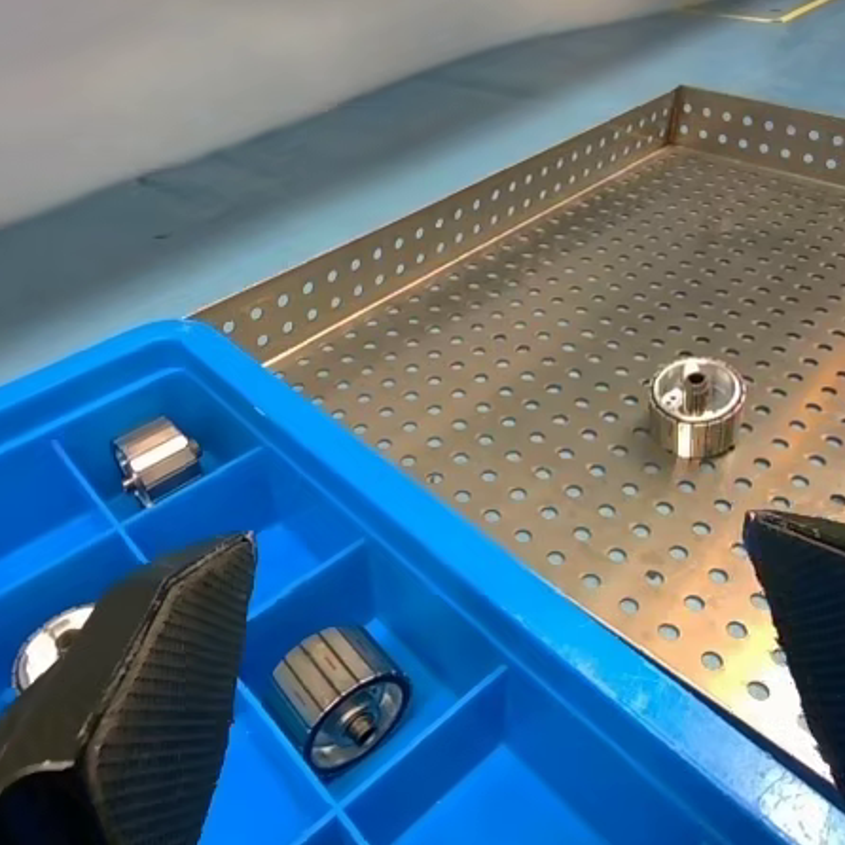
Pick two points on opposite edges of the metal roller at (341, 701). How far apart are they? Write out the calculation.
Physical span ≈ 3.3 cm
Edge pixels: (296, 646), (377, 744)
Apparent span = √((377 - 296)² + (744 - 646)²) = 127 px
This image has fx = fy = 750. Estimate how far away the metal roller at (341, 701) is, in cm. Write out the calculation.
Depth = focal length × physical span / apparent span = 750 × 3.3 / 127 = 19.5 cm
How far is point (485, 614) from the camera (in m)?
0.181
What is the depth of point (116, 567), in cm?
22.8
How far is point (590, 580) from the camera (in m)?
0.249
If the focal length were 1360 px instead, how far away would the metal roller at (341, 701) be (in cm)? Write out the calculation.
Depth = focal length × physical span / apparent span = 1360 × 3.3 / 127 = 35.3 cm
